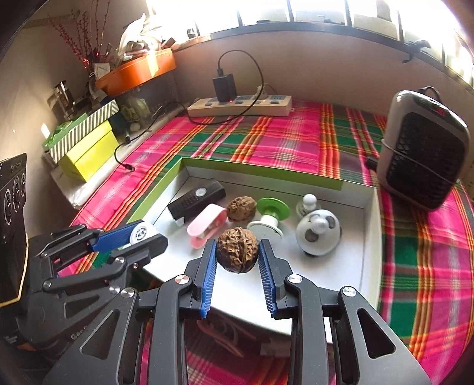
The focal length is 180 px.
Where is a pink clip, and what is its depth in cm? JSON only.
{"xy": [213, 217], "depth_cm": 17.4}
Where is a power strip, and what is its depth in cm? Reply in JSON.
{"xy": [275, 104], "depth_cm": 33.2}
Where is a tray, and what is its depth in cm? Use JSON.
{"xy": [354, 264], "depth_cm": 13.3}
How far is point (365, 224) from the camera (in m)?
0.152
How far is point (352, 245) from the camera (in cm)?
14.6
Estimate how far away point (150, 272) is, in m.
0.164
